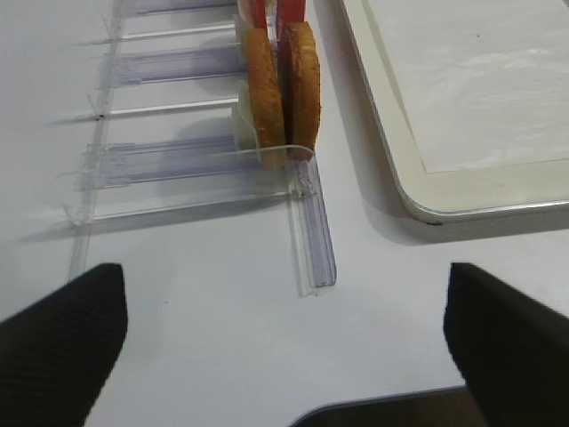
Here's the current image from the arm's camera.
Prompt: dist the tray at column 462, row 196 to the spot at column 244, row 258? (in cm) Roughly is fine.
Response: 17 cm

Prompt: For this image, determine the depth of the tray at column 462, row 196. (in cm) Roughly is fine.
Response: 33 cm

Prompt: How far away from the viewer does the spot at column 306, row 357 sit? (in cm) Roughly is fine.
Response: 27 cm

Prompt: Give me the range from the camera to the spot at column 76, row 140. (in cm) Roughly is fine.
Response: 38 cm

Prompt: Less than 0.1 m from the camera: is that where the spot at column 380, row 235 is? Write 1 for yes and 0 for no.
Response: 0

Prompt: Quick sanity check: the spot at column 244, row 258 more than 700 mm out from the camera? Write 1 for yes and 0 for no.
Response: 0

